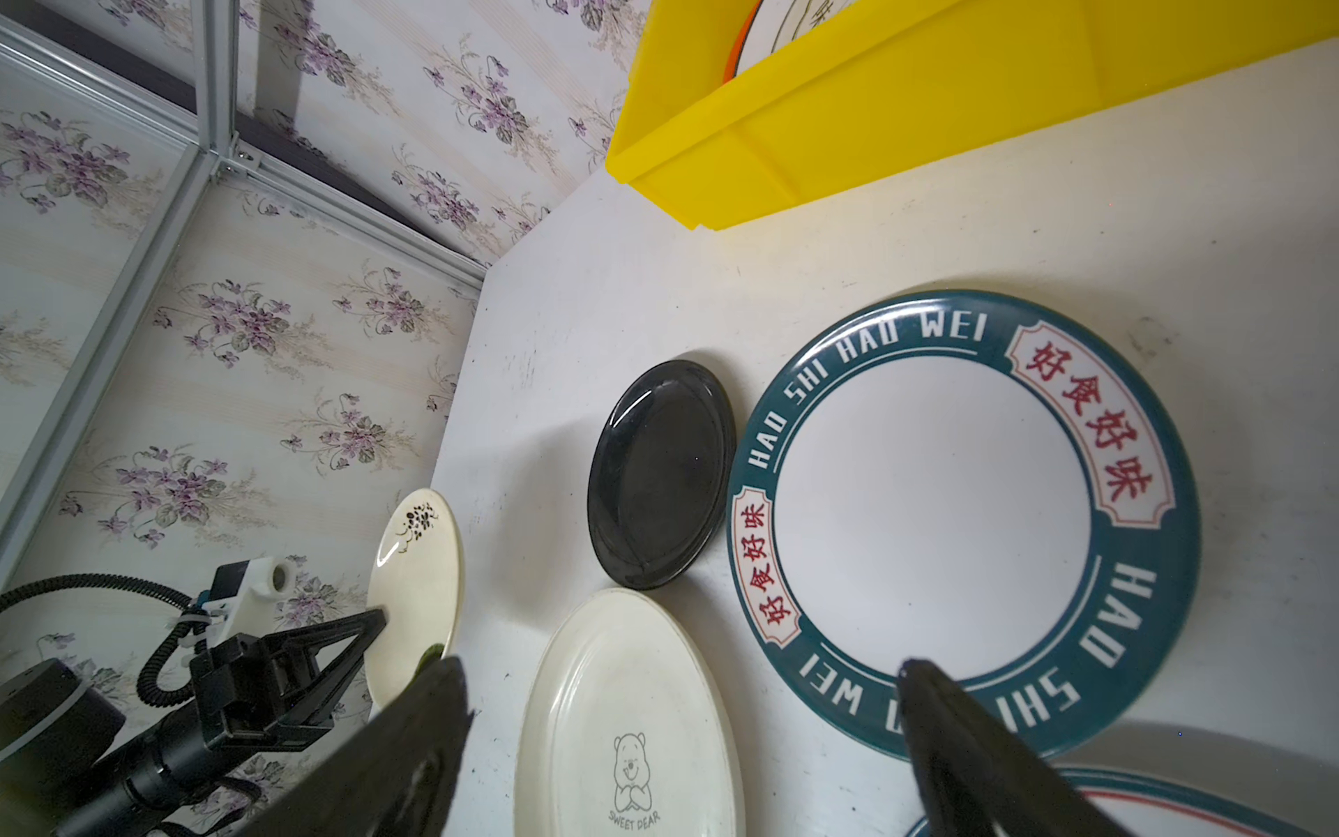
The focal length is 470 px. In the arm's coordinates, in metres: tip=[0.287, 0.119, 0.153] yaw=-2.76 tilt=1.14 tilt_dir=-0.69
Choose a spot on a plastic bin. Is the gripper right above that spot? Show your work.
Plastic bin: pixel (909, 82)
Where the gripper would land: (937, 670)
Error right in the image ≈ 0.060 m (as if seen from straight overhead; perspective puts the point's pixel left of the landing spot)
Error up in the image ≈ 0.216 m
Image right, in the arm's axes = (cos(yaw), sin(yaw)) = (cos(-2.76), sin(-2.76)) = (-0.928, -0.372)
Image up, in the arm's axes = (-sin(yaw), cos(yaw)) = (0.372, -0.928)
Move = error right × image right + error up × image up = 0.060 × (-0.928, -0.372) + 0.216 × (0.372, -0.928) = (0.025, -0.223) m
Target = tip + move = (0.287, 0.119) + (0.025, -0.223) = (0.312, -0.104) m
Length of the move = √(0.025² + (-0.223)²) = 0.224 m
Lined up (within 0.02 m)? 0.224 ≥ 0.02, so no
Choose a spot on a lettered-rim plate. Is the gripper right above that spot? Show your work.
Lettered-rim plate: pixel (1090, 667)
Where the gripper would land: (937, 670)
Error right in the image ≈ 0.051 m
Error up in the image ≈ 0.001 m
Image right, in the arm's axes = (cos(yaw), sin(yaw)) = (cos(-2.76), sin(-2.76)) = (-0.928, -0.372)
Image up, in the arm's axes = (-sin(yaw), cos(yaw)) = (0.372, -0.928)
Move = error right × image right + error up × image up = 0.051 × (-0.928, -0.372) + 0.001 × (0.372, -0.928) = (-0.047, -0.020) m
Target = tip + move = (0.287, 0.119) + (-0.047, -0.020) = (0.240, 0.099) m
Length of the move = √((-0.047)² + (-0.020)²) = 0.051 m
Lined up (within 0.02 m)? 0.051 ≥ 0.02, so no
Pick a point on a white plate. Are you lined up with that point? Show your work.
White plate: pixel (625, 757)
Where the gripper would land: (937, 670)
Error right in the image ≈ -0.190 m
Error up in the image ≈ -0.046 m
Image right, in the arm's axes = (cos(yaw), sin(yaw)) = (cos(-2.76), sin(-2.76)) = (-0.928, -0.372)
Image up, in the arm's axes = (-sin(yaw), cos(yaw)) = (0.372, -0.928)
Move = error right × image right + error up × image up = -0.190 × (-0.928, -0.372) + (-0.046) × (0.372, -0.928) = (0.159, 0.113) m
Target = tip + move = (0.287, 0.119) + (0.159, 0.113) = (0.446, 0.232) m
Length of the move = √(0.159² + 0.113²) = 0.195 m
Lined up (within 0.02 m)? 0.195 ≥ 0.02, so no
